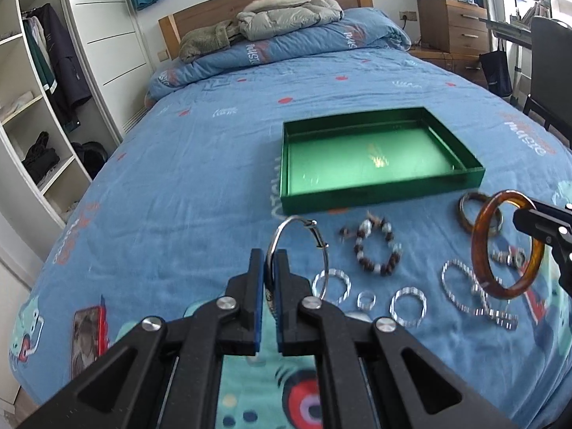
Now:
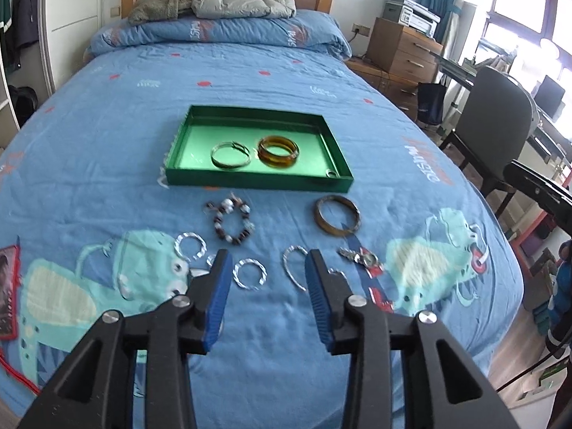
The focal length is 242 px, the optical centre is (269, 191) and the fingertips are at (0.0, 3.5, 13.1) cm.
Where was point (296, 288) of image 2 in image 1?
[459, 311]
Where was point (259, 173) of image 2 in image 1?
[386, 183]
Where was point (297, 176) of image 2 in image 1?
[427, 178]
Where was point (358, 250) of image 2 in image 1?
[508, 250]
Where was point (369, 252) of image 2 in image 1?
[517, 249]
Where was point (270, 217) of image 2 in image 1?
[416, 232]
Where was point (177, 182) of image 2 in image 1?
[295, 211]
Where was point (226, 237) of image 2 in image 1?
[375, 267]
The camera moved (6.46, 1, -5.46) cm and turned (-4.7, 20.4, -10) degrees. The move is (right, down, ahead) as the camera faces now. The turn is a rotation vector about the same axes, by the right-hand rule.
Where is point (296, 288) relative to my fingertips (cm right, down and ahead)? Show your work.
Same point in image 1: (459, 311)
Lens distortion: too large to triangulate
Depth by eye: about 27.8 cm
Right of the camera: about 3.3 cm
Down from the camera: about 11.9 cm
Offset = (right, down, depth) - fingertips = (3.3, 11.9, 27.8) - (0.0, 3.5, 13.1) = (3.3, 8.4, 14.7) cm
Would the fingertips close on that exact spot? no
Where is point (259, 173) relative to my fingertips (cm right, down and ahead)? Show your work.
Same point in image 1: (386, 183)
Lens distortion: too large to triangulate
Depth by eye: about 35.3 cm
Right of the camera = (x - centre x) * depth / focal length = (259 - 269) * 35.3 / 242 = -1.5 cm
Down from the camera = (y - centre y) * depth / focal length = (173 - 191) * 35.3 / 242 = -2.6 cm
Offset = (right, down, depth) - fingertips = (-1.5, -2.6, 35.3) - (0.0, 3.5, 13.1) = (-1.5, -6.1, 22.2) cm
Would the fingertips close on that exact spot? no
